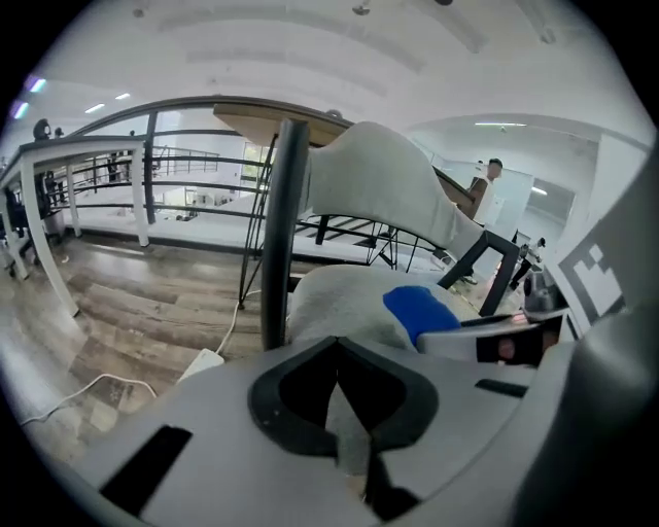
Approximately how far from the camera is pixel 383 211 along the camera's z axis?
0.42 meters

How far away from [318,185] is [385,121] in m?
4.20

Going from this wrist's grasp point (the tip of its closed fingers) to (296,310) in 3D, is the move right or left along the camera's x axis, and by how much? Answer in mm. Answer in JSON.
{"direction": "left", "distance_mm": 54}

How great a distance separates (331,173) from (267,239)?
0.805 ft

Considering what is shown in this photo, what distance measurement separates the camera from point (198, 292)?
62.8 centimetres

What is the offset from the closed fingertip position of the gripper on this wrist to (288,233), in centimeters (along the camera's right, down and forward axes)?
(-3.7, -7.4, -0.6)

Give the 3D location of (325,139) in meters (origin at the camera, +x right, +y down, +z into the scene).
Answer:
(-0.015, -0.345, 0.368)

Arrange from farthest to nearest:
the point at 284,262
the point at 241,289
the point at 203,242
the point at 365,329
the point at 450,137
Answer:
the point at 450,137 > the point at 203,242 > the point at 241,289 > the point at 365,329 > the point at 284,262

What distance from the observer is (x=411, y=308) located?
0.491ft

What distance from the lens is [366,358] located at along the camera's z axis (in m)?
0.07

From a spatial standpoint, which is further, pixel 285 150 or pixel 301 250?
pixel 301 250

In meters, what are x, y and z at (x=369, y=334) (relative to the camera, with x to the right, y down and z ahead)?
(0.046, 0.087, 0.177)

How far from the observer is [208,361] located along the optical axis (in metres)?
0.39

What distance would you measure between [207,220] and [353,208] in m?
1.25

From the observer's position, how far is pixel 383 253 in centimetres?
106.0

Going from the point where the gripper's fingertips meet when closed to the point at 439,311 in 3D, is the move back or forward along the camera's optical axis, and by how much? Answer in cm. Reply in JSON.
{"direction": "forward", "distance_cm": 2.4}

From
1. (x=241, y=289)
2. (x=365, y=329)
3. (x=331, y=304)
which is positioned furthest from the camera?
(x=241, y=289)

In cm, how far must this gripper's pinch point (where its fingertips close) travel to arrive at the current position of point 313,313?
8.9

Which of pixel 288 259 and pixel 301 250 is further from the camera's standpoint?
pixel 301 250

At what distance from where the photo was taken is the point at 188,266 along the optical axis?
749 mm

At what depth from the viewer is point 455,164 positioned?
9.891 feet

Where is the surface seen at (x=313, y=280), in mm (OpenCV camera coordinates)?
(-30, 30, 264)

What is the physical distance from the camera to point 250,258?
100.4cm

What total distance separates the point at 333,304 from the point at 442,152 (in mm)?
5026

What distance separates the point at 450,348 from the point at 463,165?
16.018 feet

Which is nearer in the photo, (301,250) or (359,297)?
(359,297)

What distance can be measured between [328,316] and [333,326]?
1.7cm
